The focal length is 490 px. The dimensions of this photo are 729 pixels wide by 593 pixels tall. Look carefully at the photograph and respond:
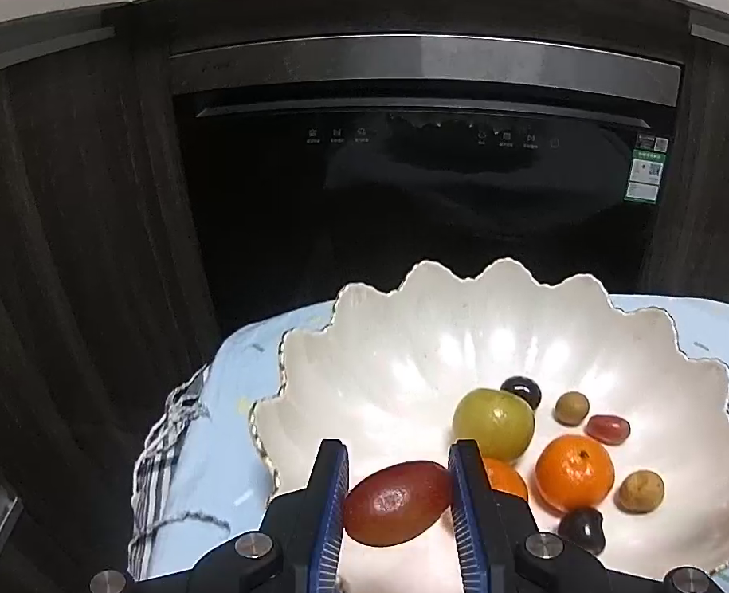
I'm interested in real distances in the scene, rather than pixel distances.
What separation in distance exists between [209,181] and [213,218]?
53mm

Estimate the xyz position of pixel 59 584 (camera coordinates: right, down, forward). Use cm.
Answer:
(-31.8, 28.2, 35.9)

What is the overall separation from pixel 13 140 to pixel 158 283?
1.019 ft

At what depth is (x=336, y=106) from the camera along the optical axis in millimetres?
509

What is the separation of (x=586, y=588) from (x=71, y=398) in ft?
1.643

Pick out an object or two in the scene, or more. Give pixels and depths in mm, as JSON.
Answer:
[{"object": "white scalloped bowl", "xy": [370, 362], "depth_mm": 319}, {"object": "reddish-brown oval fruit", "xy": [396, 502], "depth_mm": 105}, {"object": "green fruit", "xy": [493, 422], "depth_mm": 252}]

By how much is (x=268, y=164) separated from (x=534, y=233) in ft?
1.085

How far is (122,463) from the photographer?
0.509 metres

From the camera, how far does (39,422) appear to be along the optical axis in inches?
14.74

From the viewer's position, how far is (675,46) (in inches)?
15.90

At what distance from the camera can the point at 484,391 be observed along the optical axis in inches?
10.45

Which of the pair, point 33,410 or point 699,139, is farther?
point 699,139

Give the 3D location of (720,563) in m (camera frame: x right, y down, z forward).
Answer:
(0.161, 0.119, 0.152)

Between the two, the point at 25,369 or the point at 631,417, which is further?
the point at 25,369

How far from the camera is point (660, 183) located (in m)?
0.496

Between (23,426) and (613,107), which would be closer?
(23,426)

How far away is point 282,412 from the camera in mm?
252

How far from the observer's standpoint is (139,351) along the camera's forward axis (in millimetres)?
563
